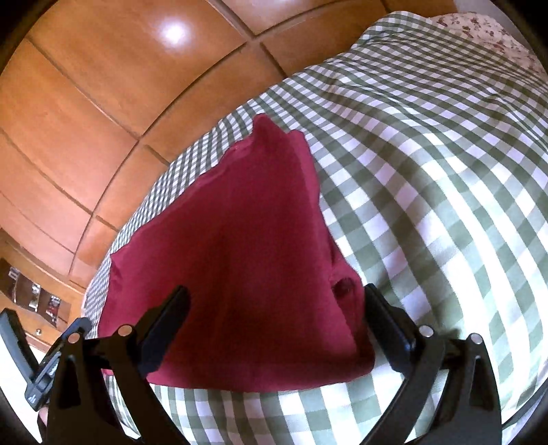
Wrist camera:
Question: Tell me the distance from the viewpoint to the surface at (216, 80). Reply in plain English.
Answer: The surface at (216, 80) sits about 39.7 cm away.

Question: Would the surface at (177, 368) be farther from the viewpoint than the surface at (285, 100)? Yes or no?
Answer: No

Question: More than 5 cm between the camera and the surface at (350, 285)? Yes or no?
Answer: Yes

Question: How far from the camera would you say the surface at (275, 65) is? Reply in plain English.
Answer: I'd estimate 39.3 cm.

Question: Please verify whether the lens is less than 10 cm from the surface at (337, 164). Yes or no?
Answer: No

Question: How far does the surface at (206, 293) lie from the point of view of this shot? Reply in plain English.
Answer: Roughly 16.3 cm from the viewpoint.

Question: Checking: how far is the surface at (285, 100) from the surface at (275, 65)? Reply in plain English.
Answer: About 17.3 cm.

